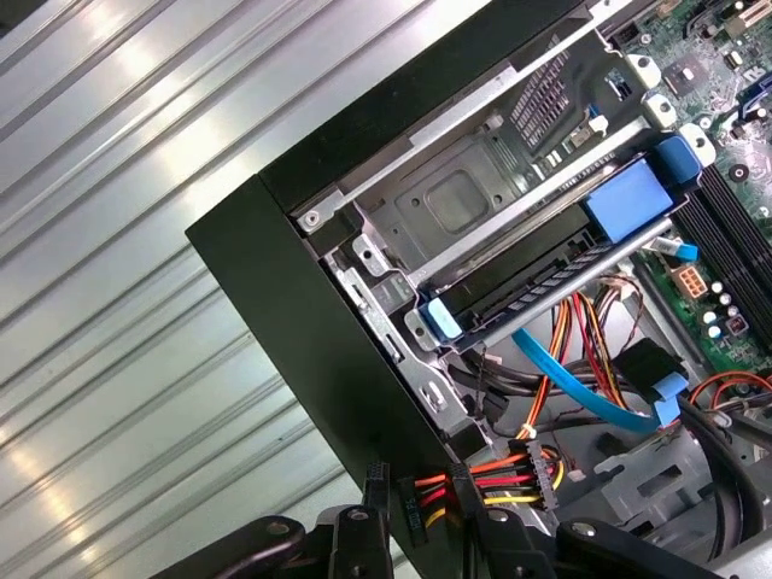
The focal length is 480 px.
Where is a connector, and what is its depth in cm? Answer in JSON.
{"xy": [688, 278], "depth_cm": 29.8}
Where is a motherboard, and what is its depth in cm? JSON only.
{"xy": [712, 47], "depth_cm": 30.1}
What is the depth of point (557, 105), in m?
0.238
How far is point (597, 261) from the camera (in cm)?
18.8
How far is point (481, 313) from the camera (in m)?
0.187
